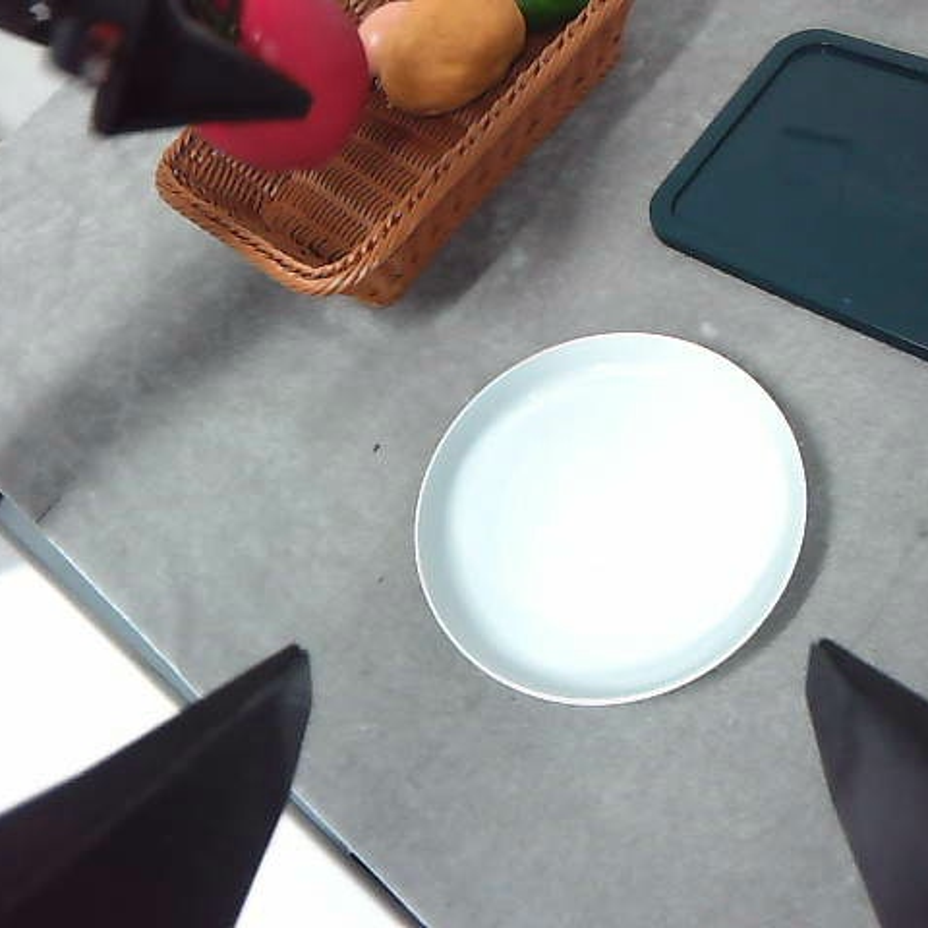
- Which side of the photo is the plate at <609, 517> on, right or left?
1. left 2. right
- 2
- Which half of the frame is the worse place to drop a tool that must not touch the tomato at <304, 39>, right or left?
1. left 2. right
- 1
